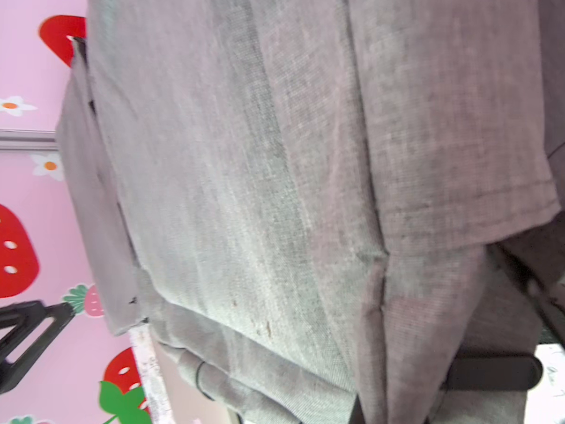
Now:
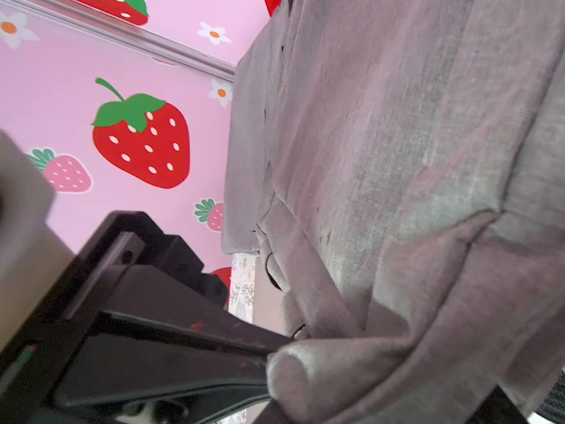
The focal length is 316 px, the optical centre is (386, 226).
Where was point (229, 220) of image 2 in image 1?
[106, 300]
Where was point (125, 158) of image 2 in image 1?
out of view
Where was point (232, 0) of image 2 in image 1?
[13, 63]
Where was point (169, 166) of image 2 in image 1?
[9, 269]
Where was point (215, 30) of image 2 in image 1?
[8, 101]
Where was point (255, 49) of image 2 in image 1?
[67, 110]
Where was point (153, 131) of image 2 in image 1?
out of view
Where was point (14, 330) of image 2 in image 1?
out of view
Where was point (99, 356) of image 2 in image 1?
out of view
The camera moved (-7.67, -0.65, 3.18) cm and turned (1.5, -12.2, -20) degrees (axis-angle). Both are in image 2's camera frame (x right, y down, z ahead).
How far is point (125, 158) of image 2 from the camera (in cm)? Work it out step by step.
In image 1: out of view, so can't triangulate
Depth by eye ≈ 64.5 cm
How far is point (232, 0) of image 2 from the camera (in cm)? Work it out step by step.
In image 1: (13, 63)
Lens distortion: small, but non-square pixels can throw off triangulation
Depth by eye ≈ 57.2 cm
